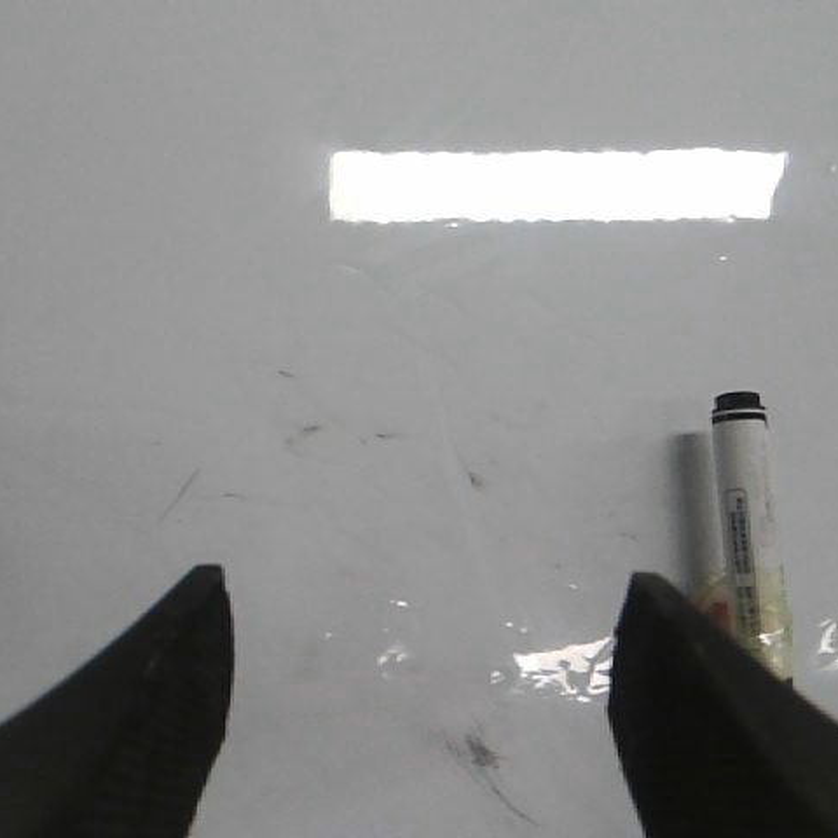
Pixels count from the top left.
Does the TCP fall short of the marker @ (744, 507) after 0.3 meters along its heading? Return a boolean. False
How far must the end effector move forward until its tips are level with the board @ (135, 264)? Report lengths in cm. 13.8 centimeters.
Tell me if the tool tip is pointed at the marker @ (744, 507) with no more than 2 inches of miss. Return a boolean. False
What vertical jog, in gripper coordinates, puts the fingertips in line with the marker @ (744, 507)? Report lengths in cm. Down 4.8 centimeters.
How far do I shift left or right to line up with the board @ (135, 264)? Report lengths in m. Left 0.079 meters.
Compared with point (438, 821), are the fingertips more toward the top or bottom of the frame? Top.
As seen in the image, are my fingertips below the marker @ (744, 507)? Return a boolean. True.
